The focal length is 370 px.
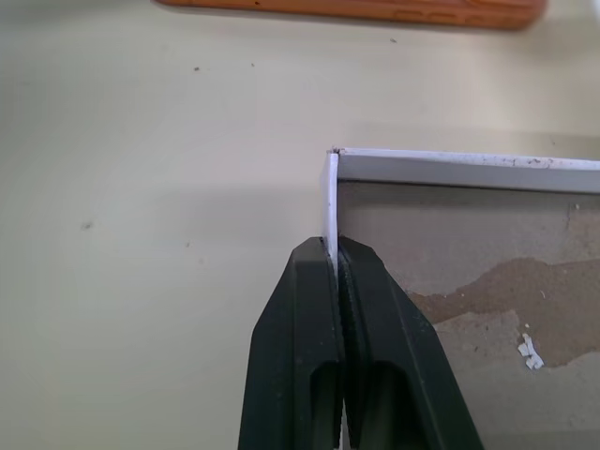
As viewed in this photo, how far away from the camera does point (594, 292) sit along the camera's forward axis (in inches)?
4.37

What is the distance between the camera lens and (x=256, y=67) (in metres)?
0.139

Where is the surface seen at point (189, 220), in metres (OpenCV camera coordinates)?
(-0.033, -0.001, 0.115)

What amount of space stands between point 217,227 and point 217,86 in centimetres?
5.5

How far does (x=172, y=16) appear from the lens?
143 mm

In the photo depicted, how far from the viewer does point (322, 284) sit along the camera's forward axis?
0.071 m

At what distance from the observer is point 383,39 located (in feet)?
0.496

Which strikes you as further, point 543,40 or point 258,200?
point 543,40

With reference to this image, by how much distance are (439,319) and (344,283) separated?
4.6cm

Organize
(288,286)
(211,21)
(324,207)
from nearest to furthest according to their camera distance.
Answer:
(288,286) → (324,207) → (211,21)

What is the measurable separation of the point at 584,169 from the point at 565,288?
0.036 m

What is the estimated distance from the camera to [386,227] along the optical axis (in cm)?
10.8

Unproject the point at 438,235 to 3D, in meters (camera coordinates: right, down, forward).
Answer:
(0.042, 0.003, 0.109)

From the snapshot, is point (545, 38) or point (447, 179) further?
point (545, 38)

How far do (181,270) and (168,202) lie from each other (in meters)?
0.023

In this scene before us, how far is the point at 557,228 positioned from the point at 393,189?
5.4 cm

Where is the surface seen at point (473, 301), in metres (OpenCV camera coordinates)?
(0.051, 0.022, 0.105)

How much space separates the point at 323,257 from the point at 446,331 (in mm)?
48

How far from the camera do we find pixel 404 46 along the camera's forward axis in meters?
0.152

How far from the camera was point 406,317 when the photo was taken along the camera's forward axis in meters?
0.066

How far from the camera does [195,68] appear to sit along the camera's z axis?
0.136m

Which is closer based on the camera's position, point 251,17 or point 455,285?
point 455,285

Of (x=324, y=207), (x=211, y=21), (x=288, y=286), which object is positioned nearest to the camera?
(x=288, y=286)
